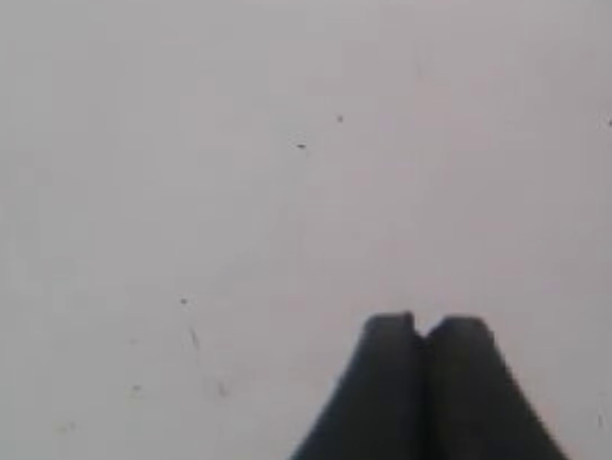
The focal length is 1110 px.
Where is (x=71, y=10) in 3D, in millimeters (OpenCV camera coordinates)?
(-80, -75, 384)

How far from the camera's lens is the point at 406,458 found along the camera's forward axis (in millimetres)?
90

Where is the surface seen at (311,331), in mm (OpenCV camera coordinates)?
(2, 25, 287)

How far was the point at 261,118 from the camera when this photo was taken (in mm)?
340

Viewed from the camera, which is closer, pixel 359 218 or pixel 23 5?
pixel 359 218

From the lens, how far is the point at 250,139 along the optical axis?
33.4 cm

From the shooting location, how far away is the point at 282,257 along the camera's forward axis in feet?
0.995

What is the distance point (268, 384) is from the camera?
27.8cm

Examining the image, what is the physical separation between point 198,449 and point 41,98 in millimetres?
138

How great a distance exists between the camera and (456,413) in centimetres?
9.5

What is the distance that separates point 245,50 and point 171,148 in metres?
0.047

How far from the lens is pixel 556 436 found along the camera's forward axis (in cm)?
26.1

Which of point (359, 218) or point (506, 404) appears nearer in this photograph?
point (506, 404)

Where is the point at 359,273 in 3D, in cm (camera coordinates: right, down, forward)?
(1.4, 1.1, 29.7)

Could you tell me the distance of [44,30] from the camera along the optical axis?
0.378 meters

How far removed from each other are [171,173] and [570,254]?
11.7 cm

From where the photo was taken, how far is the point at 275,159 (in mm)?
328

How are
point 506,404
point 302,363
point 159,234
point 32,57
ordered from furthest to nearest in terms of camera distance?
point 32,57 → point 159,234 → point 302,363 → point 506,404

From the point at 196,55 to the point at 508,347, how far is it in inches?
5.83

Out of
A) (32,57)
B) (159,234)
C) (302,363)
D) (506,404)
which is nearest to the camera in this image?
(506,404)

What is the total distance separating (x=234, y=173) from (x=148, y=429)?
0.083 metres

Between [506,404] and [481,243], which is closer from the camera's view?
[506,404]

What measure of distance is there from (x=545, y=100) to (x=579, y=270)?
0.065m
